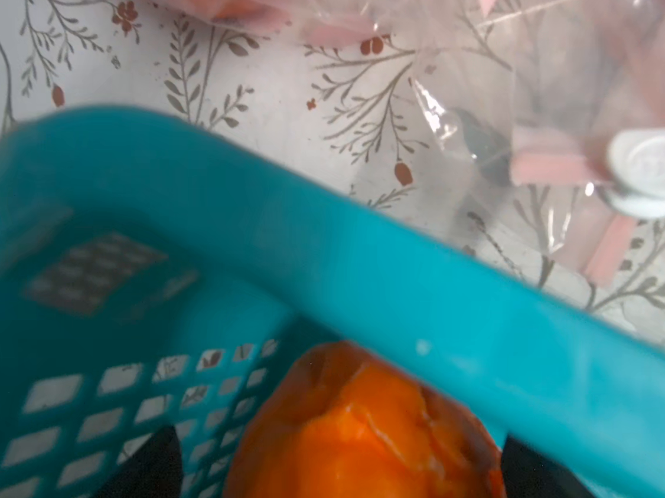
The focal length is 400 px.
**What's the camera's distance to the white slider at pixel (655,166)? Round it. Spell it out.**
Eight centimetres

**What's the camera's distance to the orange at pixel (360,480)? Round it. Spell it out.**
Eight centimetres

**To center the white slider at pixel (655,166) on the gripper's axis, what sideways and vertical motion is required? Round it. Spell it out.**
Right: six centimetres; up: six centimetres

